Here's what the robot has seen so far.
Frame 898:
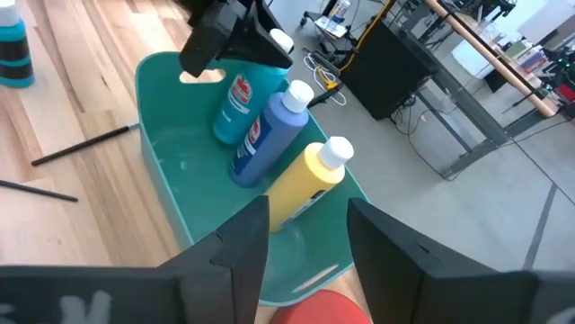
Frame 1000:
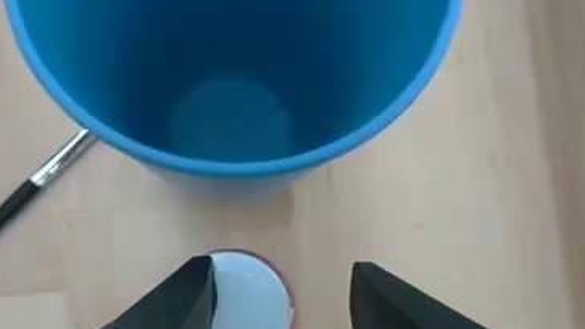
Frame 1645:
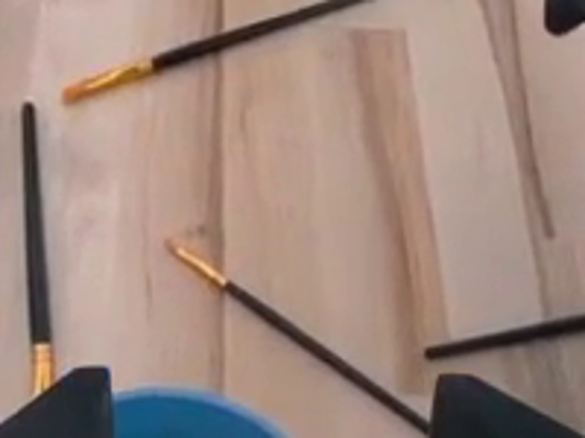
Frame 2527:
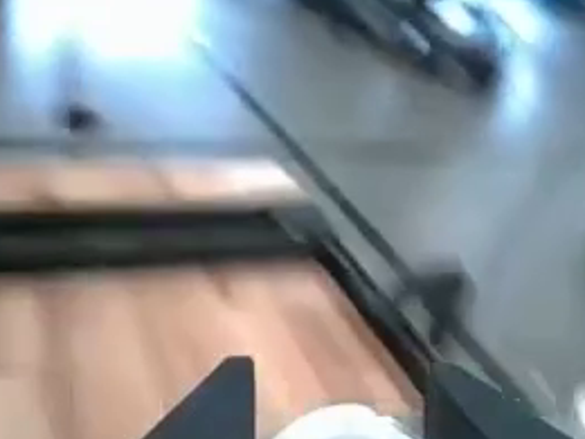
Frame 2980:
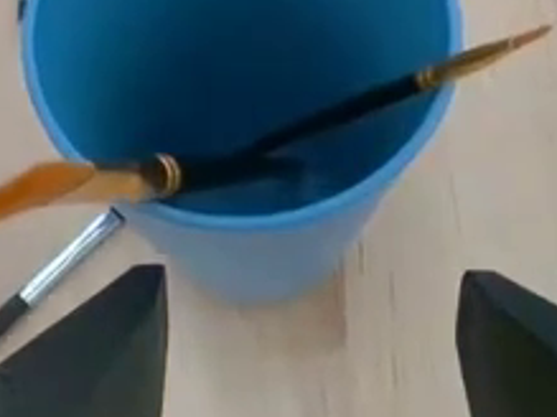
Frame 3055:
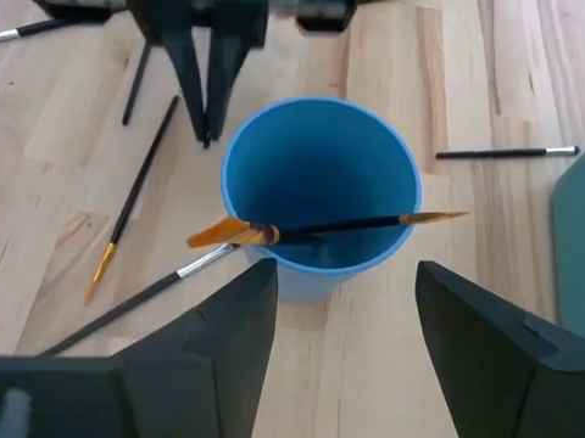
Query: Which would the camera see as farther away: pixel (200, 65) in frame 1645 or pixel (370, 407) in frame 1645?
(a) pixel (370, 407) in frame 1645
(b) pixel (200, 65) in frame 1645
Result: b
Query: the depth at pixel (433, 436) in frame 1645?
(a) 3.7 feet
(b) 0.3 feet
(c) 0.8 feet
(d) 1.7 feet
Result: b
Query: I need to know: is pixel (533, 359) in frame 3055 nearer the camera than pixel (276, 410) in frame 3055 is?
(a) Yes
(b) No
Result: a
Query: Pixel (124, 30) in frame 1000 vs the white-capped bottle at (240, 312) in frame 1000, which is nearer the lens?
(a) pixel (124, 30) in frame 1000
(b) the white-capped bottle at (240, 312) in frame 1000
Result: b
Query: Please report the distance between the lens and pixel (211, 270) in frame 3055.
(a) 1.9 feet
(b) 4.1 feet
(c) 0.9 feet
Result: c
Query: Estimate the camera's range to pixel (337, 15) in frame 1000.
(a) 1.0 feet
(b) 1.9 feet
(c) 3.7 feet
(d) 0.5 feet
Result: d
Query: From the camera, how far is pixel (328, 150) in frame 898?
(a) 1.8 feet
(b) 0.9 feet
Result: b
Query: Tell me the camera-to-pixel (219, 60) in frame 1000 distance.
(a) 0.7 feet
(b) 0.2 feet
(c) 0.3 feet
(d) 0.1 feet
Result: a
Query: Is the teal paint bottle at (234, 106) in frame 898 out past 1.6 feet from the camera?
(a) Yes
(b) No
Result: b
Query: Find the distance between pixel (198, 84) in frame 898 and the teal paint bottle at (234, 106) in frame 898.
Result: 0.2 feet
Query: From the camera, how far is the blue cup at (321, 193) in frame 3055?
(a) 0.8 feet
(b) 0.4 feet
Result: a
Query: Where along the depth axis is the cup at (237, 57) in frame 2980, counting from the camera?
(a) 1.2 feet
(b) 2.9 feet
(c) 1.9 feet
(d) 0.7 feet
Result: d
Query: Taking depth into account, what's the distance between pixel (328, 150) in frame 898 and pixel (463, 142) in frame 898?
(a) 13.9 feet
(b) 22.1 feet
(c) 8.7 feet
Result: c
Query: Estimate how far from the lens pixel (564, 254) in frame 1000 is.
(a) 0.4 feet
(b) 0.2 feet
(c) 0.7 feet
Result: c
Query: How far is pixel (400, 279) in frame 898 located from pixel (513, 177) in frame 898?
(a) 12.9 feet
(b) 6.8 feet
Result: a
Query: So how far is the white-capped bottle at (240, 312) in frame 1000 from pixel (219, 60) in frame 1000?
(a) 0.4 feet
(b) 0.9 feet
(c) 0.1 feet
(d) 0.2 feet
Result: a
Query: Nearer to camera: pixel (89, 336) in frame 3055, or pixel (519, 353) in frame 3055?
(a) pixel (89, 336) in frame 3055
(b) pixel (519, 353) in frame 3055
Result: b
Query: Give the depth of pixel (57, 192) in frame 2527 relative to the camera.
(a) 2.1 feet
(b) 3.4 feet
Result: a
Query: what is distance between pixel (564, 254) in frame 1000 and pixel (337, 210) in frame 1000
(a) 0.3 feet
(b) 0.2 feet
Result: a
